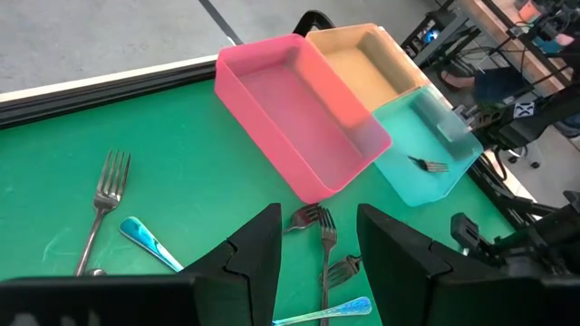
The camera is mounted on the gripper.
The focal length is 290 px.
Keeping the gripper fixed, which way in the image must the thin dark fork located at (111, 186) be moved to line up with it: left or right?
Right

To get to the pink rectangular bin located at (319, 136), does the thin dark fork located at (111, 186) need to travel up or down in the frame?
Up

Toward the thin dark fork located at (111, 186): must the pink rectangular bin located at (319, 136) shift left or right in the frame?
Left

Which is it for the thin dark fork located at (111, 186) to reach the pink rectangular bin located at (319, 136): farther from the camera, or closer to it?
Farther

